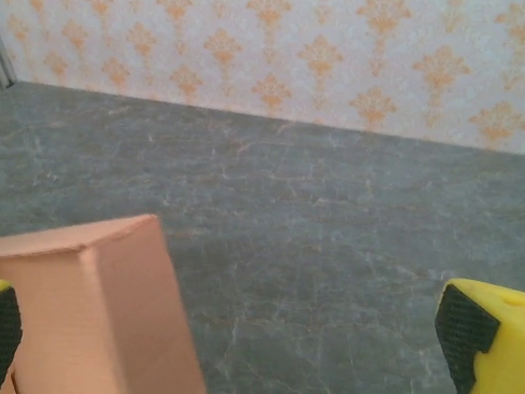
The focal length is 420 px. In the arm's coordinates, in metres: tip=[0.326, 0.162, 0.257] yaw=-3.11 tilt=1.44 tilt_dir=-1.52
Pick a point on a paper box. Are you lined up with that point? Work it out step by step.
Paper box: pixel (105, 326)
Where the gripper would land if lowered straight down: below the image
Error right in the image ≈ -0.051 m
Error up in the image ≈ 0.032 m
Image right, in the arm's axes = (cos(yaw), sin(yaw)) = (cos(-3.11), sin(-3.11)) = (-1.000, -0.032)
Image up, in the arm's axes = (-sin(yaw), cos(yaw)) = (0.032, -1.000)
Move = error right × image right + error up × image up = -0.051 × (-1.000, -0.032) + 0.032 × (0.032, -1.000) = (0.052, -0.030) m
Goal = tip + move = (0.326, 0.162) + (0.052, -0.030) = (0.378, 0.132) m
Length of the move = √(0.052² + (-0.030)²) = 0.060 m
Lined up (within 0.02 m)? 0.060 ≥ 0.02, so no
